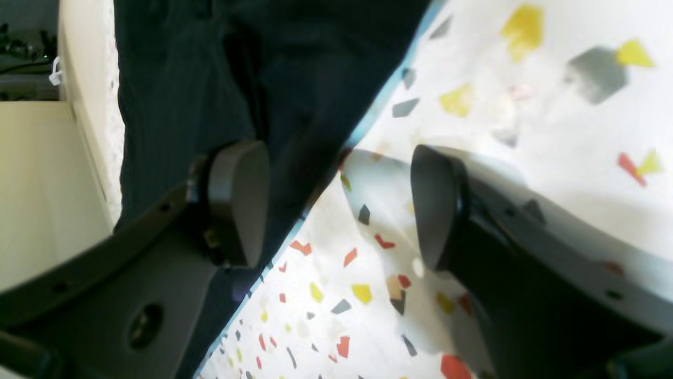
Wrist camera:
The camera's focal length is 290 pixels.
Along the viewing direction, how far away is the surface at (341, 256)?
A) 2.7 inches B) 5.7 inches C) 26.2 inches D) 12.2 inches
B
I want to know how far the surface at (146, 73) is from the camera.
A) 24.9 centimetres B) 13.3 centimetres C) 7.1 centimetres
A
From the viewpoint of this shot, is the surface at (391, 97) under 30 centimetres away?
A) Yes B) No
A
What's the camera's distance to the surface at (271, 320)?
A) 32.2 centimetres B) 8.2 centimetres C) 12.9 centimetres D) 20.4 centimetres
D
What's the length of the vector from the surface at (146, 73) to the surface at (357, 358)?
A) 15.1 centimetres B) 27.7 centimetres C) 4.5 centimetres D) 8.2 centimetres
B
